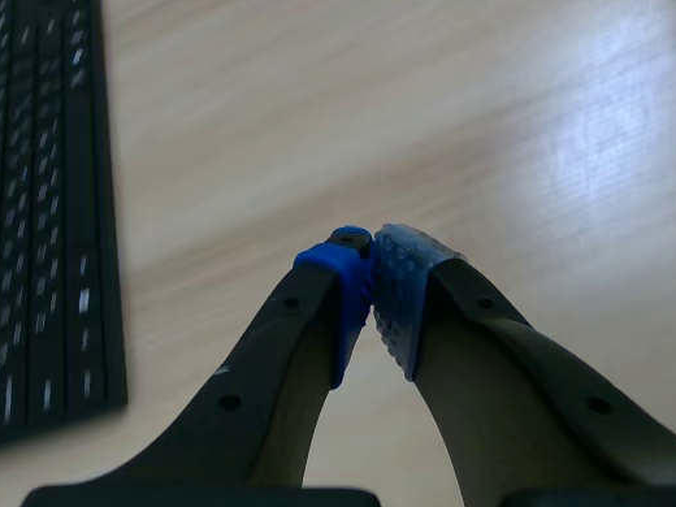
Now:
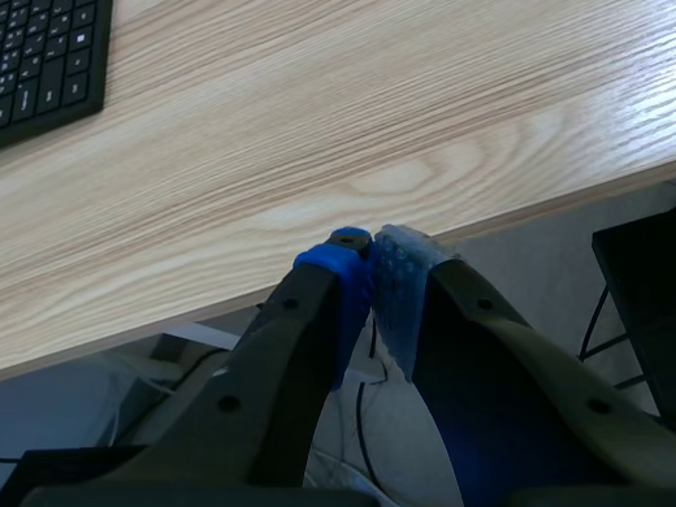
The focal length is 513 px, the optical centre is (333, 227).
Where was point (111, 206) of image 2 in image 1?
out of view
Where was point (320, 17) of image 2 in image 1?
hidden
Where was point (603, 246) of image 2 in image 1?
hidden
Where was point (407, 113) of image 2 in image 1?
hidden
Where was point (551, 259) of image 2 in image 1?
hidden
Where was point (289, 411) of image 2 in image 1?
on the gripper
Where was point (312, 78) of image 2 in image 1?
hidden
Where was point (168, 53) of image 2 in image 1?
[214, 326]
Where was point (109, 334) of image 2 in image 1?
out of view
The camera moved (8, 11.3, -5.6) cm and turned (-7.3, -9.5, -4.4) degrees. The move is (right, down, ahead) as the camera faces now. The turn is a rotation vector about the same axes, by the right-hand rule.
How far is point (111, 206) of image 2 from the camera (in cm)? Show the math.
Same point in image 1: out of view, so can't triangulate
Estimated depth ≈ 27.2 cm
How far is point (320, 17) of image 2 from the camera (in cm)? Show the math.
Same point in image 1: hidden, so can't triangulate
Estimated depth ≈ 25.8 cm
